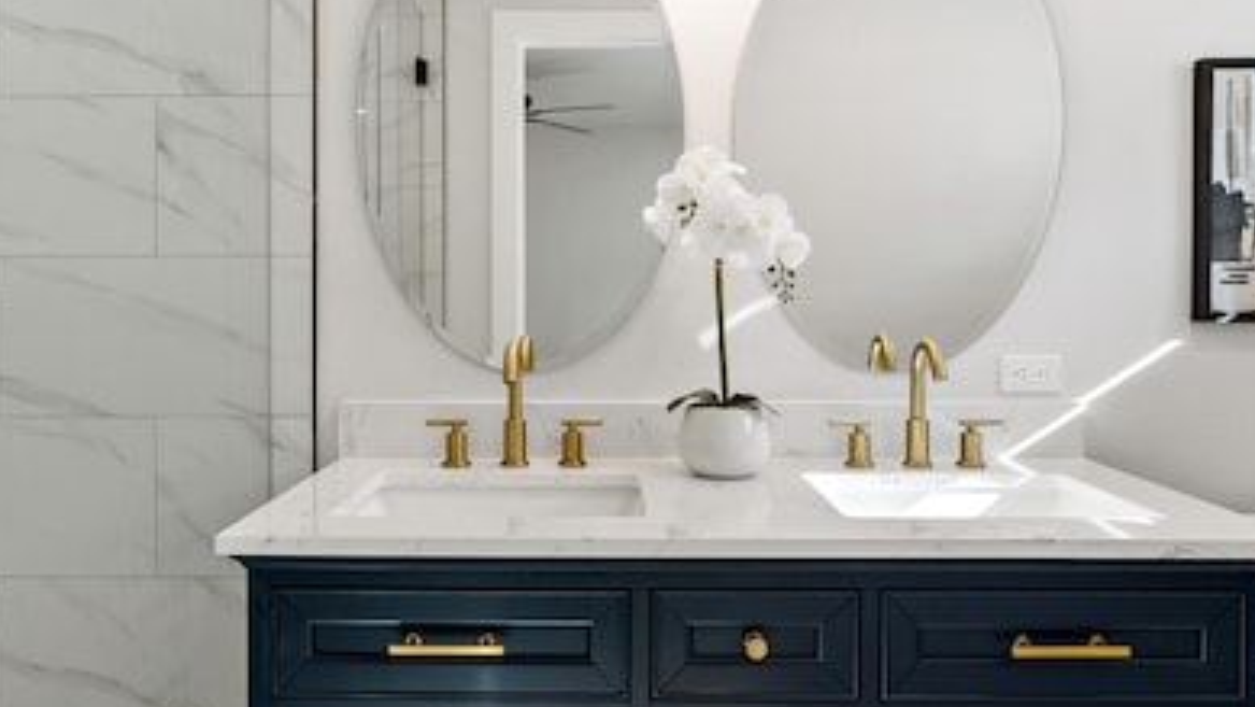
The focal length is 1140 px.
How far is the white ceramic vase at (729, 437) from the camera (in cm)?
199.6
